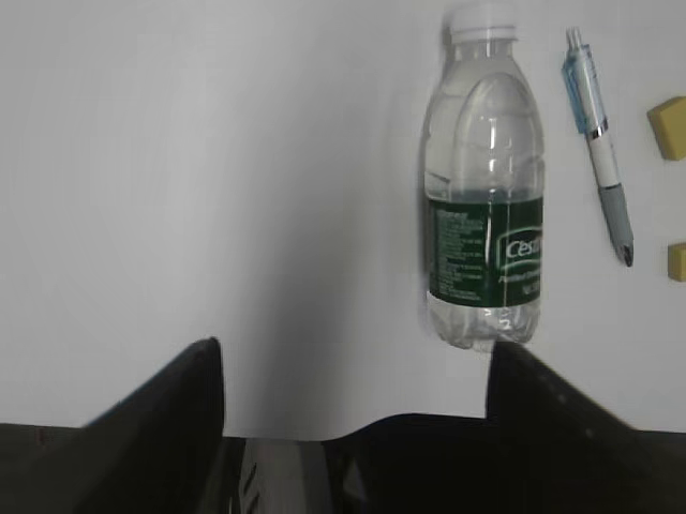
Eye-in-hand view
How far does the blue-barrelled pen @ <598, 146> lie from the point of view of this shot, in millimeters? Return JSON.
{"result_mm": 304}
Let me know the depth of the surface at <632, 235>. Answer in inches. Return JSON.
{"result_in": 12.8}
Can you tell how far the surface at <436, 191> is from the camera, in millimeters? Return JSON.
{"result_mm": 272}
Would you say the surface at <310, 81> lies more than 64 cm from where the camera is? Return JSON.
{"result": false}
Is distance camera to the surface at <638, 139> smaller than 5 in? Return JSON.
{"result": false}
